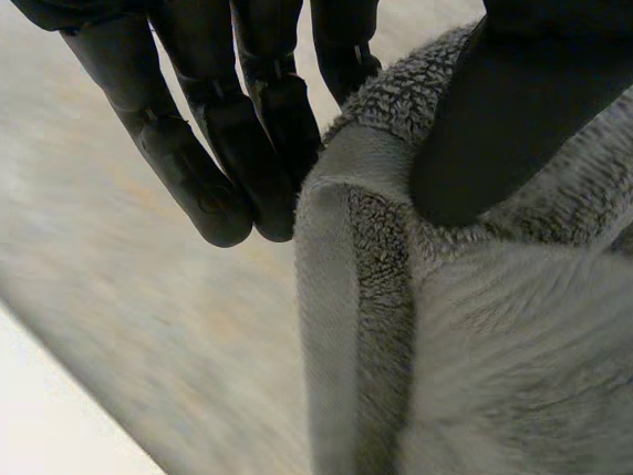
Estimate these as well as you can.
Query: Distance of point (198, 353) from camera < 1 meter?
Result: yes
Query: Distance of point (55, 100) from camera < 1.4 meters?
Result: yes
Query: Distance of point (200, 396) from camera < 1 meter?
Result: yes
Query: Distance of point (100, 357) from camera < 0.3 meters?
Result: no
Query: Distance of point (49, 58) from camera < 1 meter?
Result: yes
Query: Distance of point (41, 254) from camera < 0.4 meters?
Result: no
